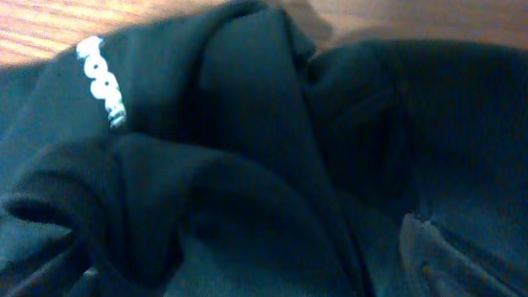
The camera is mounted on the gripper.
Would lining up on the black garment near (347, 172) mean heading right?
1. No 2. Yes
2
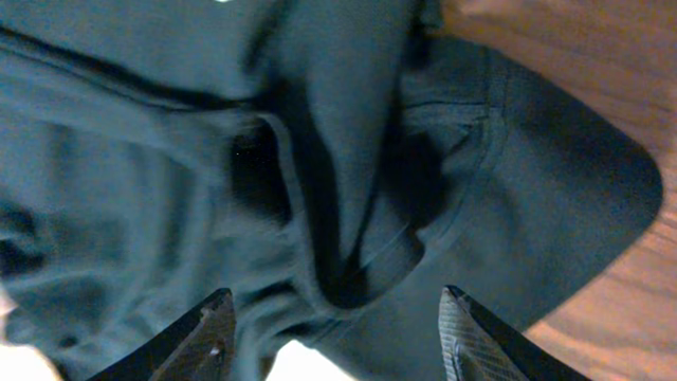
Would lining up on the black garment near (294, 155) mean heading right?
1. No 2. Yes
1
